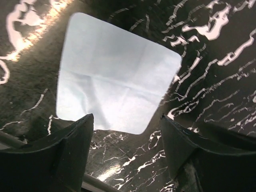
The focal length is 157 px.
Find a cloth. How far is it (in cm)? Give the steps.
Pixel: (116, 80)
Edge pixels: (60, 61), (160, 100)
Size in the image = √((160 − 60)² + (100 − 61)²) = 107 px
True size ≈ 13.9 cm
Distance = focal length × true size ÷ size in the image = 157 × 13.9 ÷ 107 = 20.4 cm
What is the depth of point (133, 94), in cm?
21.1
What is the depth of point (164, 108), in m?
0.232
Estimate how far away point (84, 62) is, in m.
0.177
